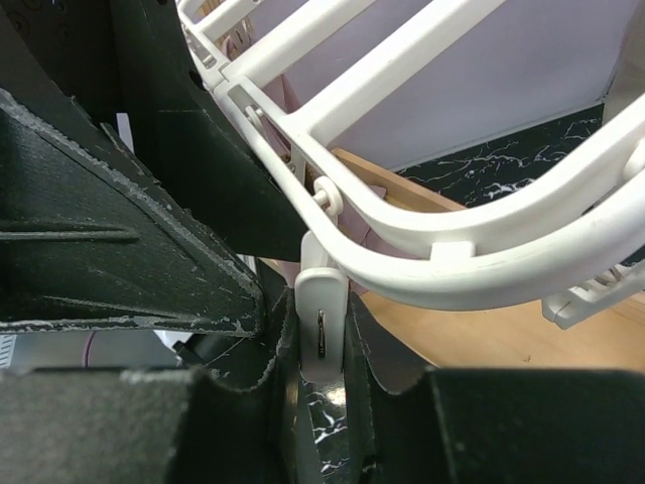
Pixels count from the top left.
So how far away from us is point (254, 154) in this picture? Round it. Spell it out. six inches
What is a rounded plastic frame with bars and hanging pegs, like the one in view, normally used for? It is normally used for hanging laundry to dry.
I'd like the distance from the camera to the dangling white clip at (323, 319). Round it. Spell it out. five inches
Hey, which is nearer the camera, point (303, 247) or point (534, 324)? point (303, 247)
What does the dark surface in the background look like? Black marble with white veins
Point (60, 190): more than 3 inches from the lens or not? (yes/no) yes
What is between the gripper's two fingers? A white plastic clip
